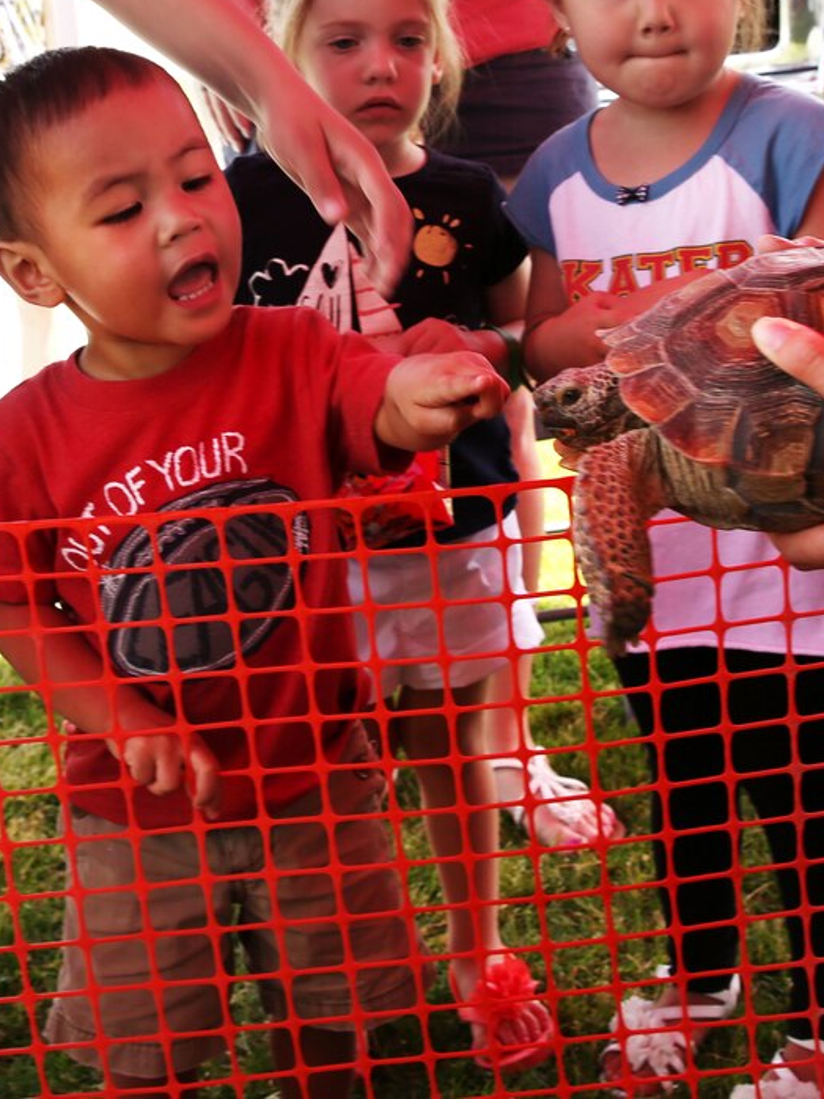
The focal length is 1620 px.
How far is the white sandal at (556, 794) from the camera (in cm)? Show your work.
Edges: (495, 758), (595, 845)
Physical span ≈ 30.7 cm
Span in the image = √((595 − 495)² + (845 − 758)²) = 133 px
Depth = focal length × physical span ÷ span in the image = 1620 × 30.7 ÷ 133 = 373.9 cm
